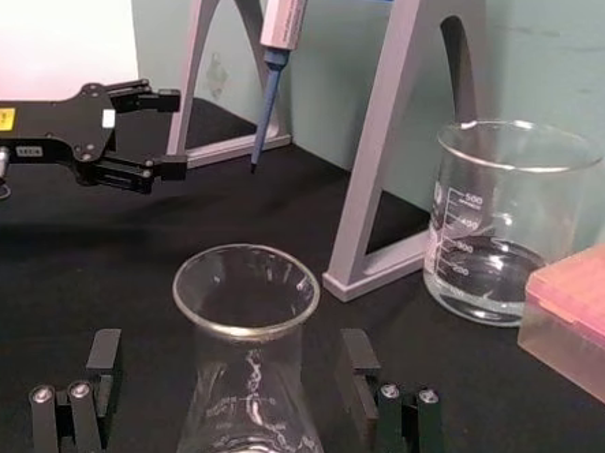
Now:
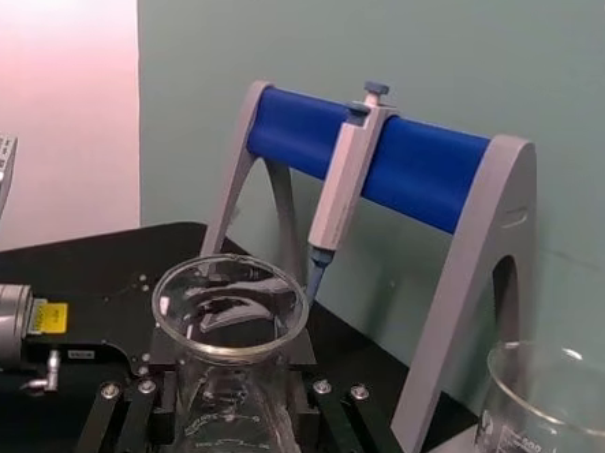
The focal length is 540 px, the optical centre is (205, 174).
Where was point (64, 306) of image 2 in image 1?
[12, 110]
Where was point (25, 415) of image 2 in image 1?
[3, 241]
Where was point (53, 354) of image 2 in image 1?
[1, 149]
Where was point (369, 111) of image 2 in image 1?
out of view
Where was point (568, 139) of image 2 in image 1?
out of view
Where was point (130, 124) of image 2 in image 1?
[122, 12]
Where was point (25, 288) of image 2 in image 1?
out of view
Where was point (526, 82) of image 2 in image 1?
out of view
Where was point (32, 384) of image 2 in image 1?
out of view
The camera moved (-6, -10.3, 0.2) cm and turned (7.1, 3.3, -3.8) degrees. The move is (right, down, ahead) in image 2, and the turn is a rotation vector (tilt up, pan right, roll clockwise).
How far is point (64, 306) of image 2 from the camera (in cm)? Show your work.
Same point in image 1: (12, 110)
Lens distortion: small
Corrected for the turn = (12, 110) rotated by (-7.1, -3.3, 3.8) degrees = (-19, 163)
Parallax in y = 163 - 306 = -143 px
Pixels from centre = 163 - 174 = -11 px
Depth = (focal length × move down - pixels from centre × move ahead) / parallax = (540 × (-10.3) - (-11) × 0.2) / (-143) = (-5562 - (-2.2)) / (-143) = -5559.8 / (-143) = 38.9 cm
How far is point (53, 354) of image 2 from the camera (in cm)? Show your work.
Same point in image 1: (1, 149)
Lens distortion: small
Corrected for the turn = (1, 149) rotated by (-7.1, -3.3, 3.8) degrees = (-36, 201)
Parallax in y = 201 - 354 = -153 px
Pixels from centre = 201 - 174 = 27 px
Depth = (focal length × move down - pixels from centre × move ahead) / parallax = (540 × (-10.3) - 27 × 0.2) / (-153) = (-5562 - 5.4) / (-153) = -5567.4 / (-153) = 36.4 cm
